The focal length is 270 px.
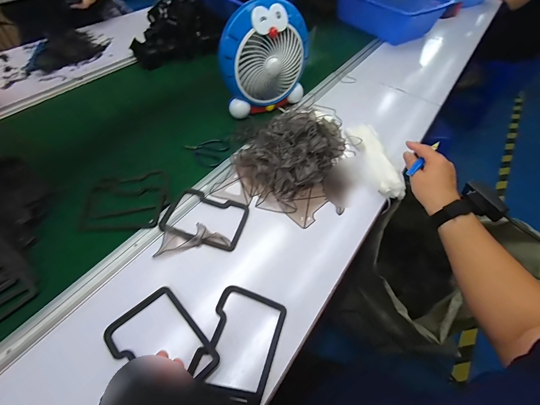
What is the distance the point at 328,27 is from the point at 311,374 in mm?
1421

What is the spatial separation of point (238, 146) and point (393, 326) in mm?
648

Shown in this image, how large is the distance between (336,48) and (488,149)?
3.961 feet

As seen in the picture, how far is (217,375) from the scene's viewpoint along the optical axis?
37.3 centimetres

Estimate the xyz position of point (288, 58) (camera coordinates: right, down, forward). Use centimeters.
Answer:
(4.5, -34.4, 65.3)

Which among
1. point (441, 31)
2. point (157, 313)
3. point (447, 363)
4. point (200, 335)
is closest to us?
point (200, 335)

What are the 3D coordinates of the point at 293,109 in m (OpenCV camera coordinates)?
(0.063, -0.252, 0.742)

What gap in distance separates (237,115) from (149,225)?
0.35 metres

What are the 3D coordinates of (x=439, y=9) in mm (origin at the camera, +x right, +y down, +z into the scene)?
(627, -715, 1013)

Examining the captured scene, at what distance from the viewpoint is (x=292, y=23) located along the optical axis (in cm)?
63.6

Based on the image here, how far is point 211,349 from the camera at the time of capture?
1.247 feet

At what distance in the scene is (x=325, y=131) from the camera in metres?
0.62

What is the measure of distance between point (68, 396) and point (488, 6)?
229.2 centimetres

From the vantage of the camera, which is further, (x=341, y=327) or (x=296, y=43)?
(x=341, y=327)

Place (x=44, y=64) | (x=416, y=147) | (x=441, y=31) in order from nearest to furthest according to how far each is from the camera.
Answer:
(x=416, y=147) → (x=44, y=64) → (x=441, y=31)

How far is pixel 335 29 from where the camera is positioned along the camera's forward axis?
1304mm

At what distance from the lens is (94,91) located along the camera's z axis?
31.25 inches

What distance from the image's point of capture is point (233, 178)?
0.59 metres

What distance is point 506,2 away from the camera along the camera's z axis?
1.43m

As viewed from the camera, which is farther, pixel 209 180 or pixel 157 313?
pixel 209 180

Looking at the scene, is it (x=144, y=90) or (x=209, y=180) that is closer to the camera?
(x=209, y=180)

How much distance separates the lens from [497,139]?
1757 millimetres

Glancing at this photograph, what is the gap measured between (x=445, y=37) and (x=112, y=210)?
7.161 feet
